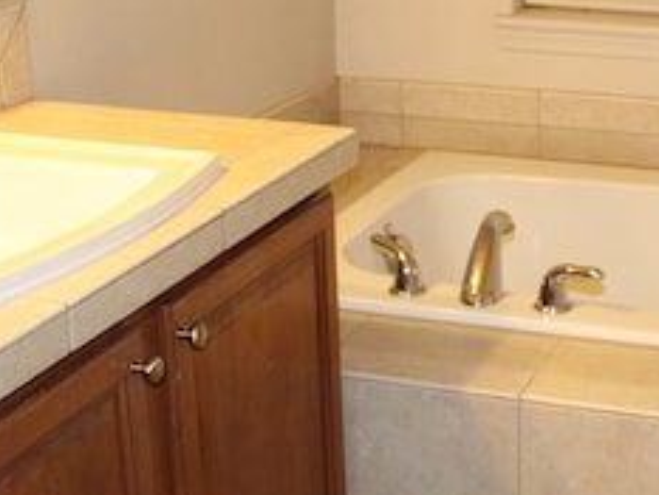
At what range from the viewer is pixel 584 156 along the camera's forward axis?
3.19 metres

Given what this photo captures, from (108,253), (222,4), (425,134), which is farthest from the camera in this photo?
(425,134)

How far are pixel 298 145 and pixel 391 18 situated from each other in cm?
146

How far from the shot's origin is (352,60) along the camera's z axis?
11.1 feet

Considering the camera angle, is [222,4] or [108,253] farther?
[222,4]

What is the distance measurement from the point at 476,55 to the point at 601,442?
137 cm

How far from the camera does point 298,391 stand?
6.47ft

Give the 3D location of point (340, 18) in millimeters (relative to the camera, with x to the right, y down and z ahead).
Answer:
(26, -539, 3352)

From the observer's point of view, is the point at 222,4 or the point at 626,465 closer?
the point at 626,465

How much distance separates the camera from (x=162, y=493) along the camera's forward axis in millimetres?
1691

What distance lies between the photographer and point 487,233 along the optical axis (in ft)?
8.45

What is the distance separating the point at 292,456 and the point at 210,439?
0.25 m

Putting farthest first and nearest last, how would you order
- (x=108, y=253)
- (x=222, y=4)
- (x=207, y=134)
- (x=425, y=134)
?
(x=425, y=134)
(x=222, y=4)
(x=207, y=134)
(x=108, y=253)

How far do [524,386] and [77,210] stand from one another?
0.72 m

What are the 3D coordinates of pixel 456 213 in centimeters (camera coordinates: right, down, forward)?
(28, -7, 311)

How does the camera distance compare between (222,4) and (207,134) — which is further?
(222,4)

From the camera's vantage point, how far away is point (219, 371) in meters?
1.76

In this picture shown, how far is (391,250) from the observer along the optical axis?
99.6 inches

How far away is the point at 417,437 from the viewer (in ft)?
7.22

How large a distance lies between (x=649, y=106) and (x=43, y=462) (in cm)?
197

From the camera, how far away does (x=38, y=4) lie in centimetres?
227

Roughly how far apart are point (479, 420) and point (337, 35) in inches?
56.9

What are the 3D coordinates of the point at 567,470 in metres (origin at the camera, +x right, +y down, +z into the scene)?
(0.35, 0.33, 2.12)
